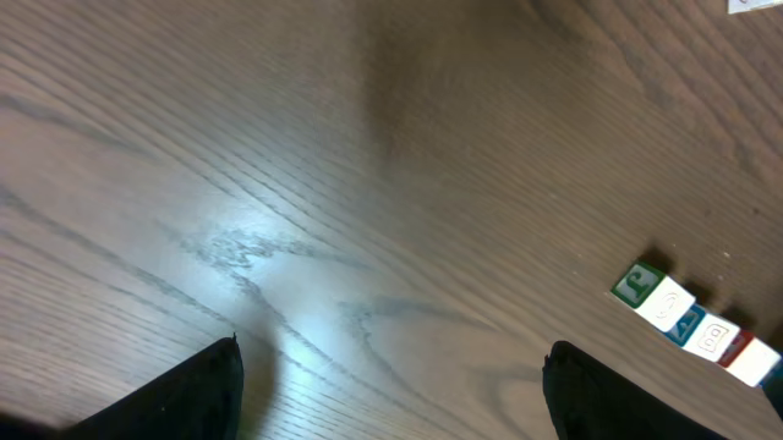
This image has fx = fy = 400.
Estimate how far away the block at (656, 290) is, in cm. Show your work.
Physical size ≈ 2.9 cm
Edge pixels: (638, 314), (667, 277)
Size in the image = sqrt((667 - 638)^2 + (314 - 277)^2) = 47 px
Depth = focal length * physical size / size in the image = 400 * 2.9 / 47 = 24.7 cm
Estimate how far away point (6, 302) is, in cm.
24.0
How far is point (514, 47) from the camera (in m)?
0.234
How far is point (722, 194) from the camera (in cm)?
27.3
